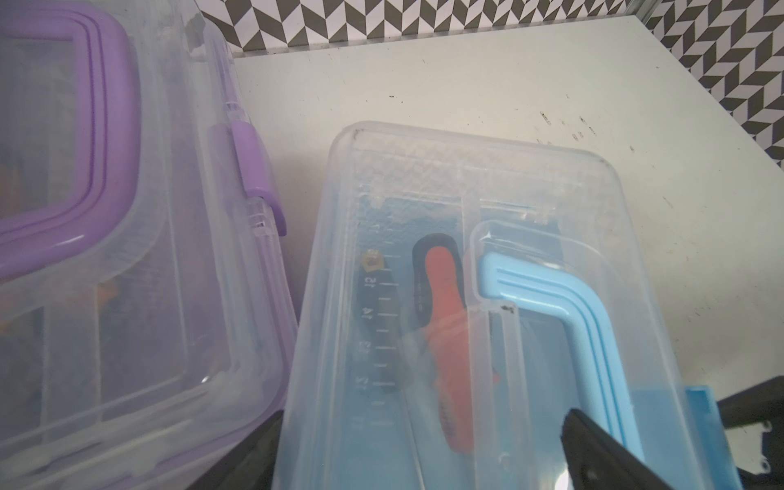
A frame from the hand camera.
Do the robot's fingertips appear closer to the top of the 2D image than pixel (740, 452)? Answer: Yes.
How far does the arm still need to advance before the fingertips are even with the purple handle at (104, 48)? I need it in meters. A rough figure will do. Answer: Roughly 0.09 m.
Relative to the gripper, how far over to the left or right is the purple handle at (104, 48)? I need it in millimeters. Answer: 140 mm left, more or less.
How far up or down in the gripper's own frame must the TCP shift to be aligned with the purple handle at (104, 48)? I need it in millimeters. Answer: Go 110 mm up.
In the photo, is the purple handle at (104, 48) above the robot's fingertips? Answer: Yes.
